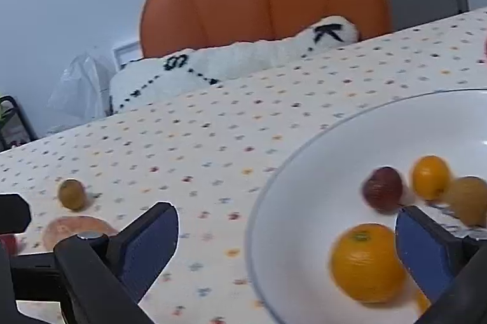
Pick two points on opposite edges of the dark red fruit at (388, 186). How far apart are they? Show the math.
Actual span ≈ 2.5 cm
Edges: (369, 206), (400, 175)
Span in pixels = sqrt((400 - 369)^2 + (206 - 175)^2) = 44 px
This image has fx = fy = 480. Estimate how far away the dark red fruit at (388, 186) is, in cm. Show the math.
Depth = focal length * actual span / span in pixels = 480 * 2.5 / 44 = 27.3 cm
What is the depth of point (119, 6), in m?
1.670
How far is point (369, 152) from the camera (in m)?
0.296
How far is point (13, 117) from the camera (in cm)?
173.0
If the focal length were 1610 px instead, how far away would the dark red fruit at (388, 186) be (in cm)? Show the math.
Depth = focal length * actual span / span in pixels = 1610 * 2.5 / 44 = 91.5 cm
